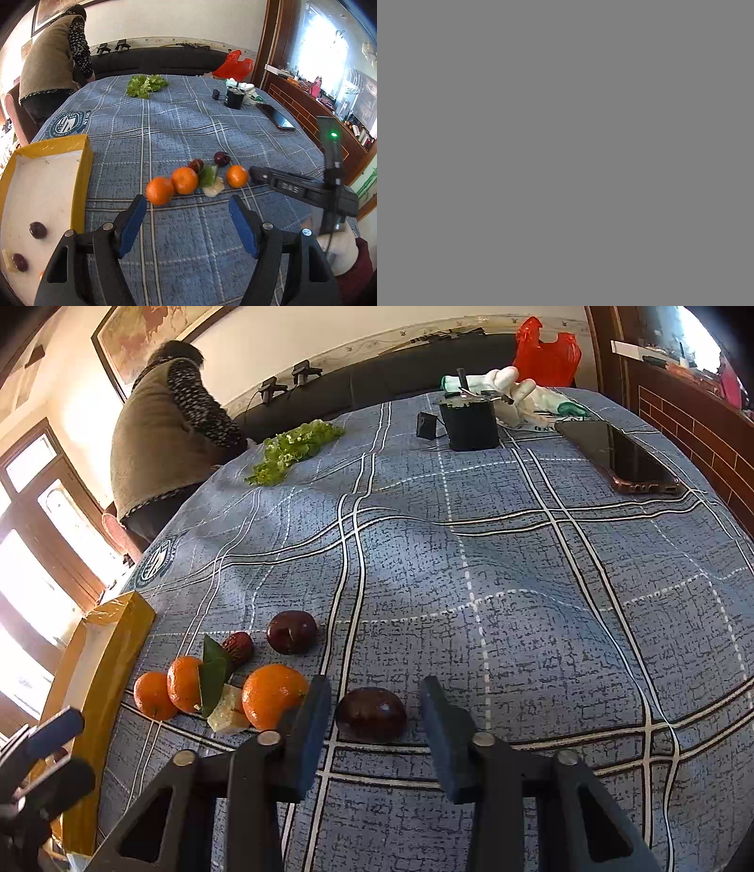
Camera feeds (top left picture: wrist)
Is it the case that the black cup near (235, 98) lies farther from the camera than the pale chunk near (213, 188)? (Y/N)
Y
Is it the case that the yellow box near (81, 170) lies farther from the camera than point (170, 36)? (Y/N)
N
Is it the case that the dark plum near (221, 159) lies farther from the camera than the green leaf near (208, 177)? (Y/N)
Y
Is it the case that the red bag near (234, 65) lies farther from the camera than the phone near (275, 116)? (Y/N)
Y
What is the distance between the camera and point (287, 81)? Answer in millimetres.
856 millimetres
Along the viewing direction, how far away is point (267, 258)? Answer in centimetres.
5 centimetres
